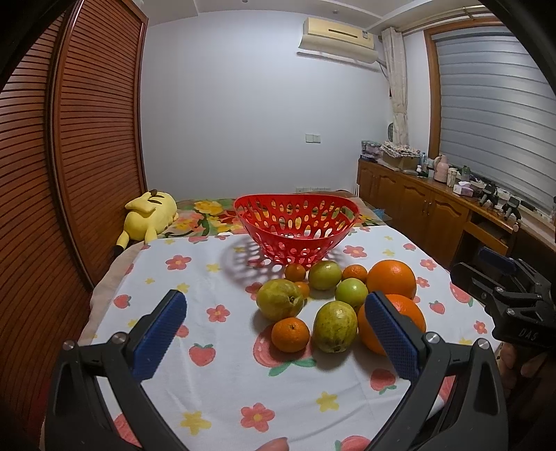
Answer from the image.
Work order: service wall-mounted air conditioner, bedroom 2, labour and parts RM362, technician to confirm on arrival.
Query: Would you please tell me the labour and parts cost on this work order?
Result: RM362
Query: Which of these two is further from the camera: the red perforated basket located at (296,226), the flowered tablecloth located at (215,364)?
Result: the red perforated basket
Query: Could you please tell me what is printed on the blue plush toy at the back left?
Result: The plush toy at the back left is yellow, not blue, and no printed text can be seen on it.
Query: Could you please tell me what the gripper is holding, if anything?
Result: Nothing, it appears empty.
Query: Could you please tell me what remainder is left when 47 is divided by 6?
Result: The remainder is 5, because 6 times 7 is 42 and 47 minus 42 is 5.
Query: Can you see whether the yellow plush toy located at (149,217) or point (381,98) is farther from the camera?
Result: point (381,98)
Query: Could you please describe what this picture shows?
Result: A robot gripper with black and blue fingers is over a bed or table covered in a white flowered and fruit-patterned cloth, with green and orange fruits, a red perforated basket and a yellow plush toy on it, in a room with wooden furniture.
